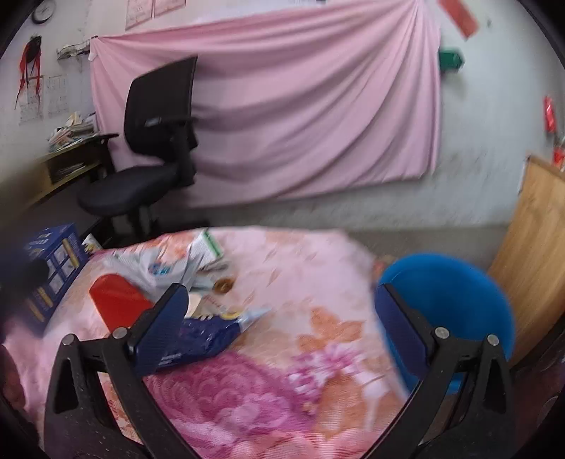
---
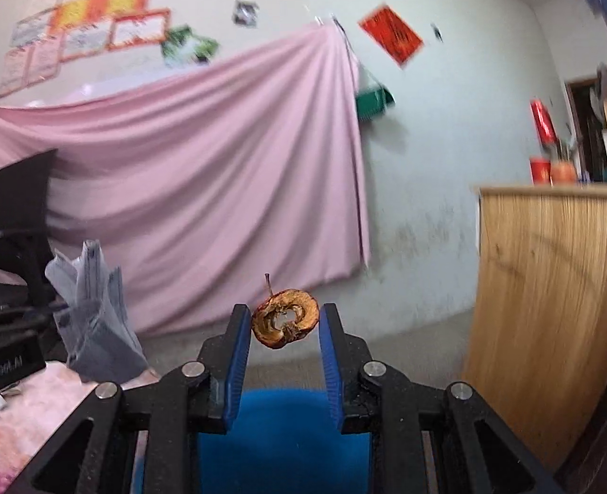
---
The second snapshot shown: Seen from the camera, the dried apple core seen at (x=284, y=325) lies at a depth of 5 inches.
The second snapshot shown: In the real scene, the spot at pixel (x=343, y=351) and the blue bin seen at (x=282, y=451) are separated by 14 inches, point to point.
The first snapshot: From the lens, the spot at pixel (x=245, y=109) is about 34 inches away.
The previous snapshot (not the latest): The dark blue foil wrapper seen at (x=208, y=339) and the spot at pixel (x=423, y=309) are 17 inches apart.
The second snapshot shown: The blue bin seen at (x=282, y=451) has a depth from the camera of 13 inches.
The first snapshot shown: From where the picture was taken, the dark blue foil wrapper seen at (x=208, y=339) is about 6 inches away.
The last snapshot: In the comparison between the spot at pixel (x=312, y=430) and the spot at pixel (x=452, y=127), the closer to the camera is the spot at pixel (x=312, y=430).
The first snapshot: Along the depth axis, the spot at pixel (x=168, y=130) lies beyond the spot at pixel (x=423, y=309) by 9 inches.
